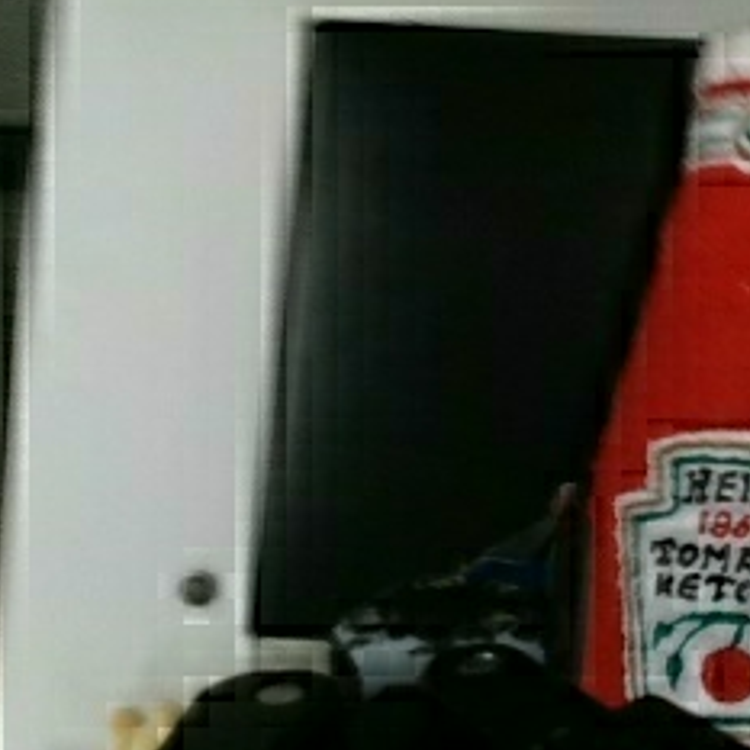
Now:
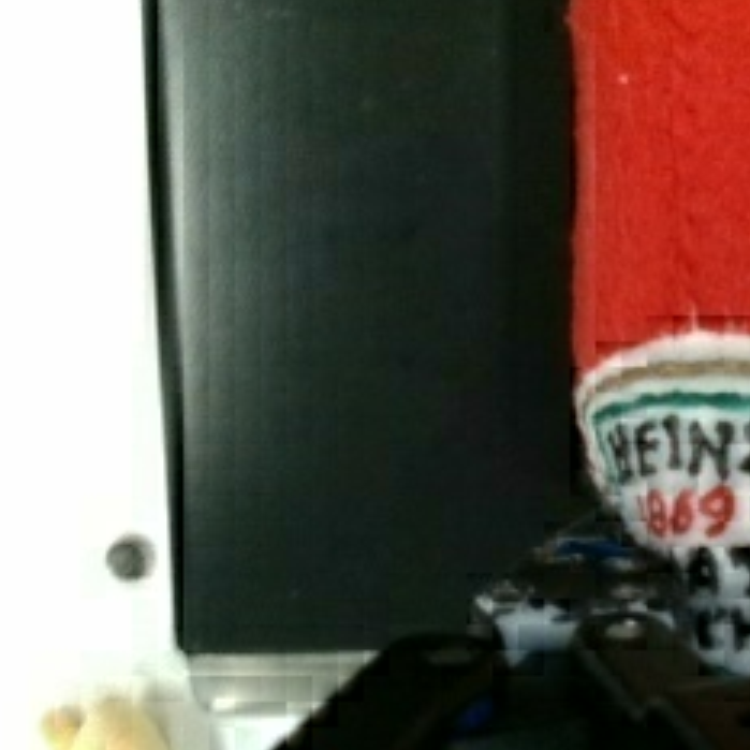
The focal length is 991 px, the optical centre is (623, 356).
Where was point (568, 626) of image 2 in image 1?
on the gripper
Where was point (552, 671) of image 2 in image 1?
on the gripper
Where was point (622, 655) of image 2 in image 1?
on the gripper
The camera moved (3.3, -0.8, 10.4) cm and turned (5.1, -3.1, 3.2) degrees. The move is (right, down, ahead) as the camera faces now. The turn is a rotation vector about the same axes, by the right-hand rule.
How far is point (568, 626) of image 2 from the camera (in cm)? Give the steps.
Match in image 1: it moves with the camera, so can't triangulate
Depth by eye ≈ 11.2 cm
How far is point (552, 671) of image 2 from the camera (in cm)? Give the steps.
Match in image 1: it moves with the camera, so can't triangulate
Depth by eye ≈ 11.0 cm
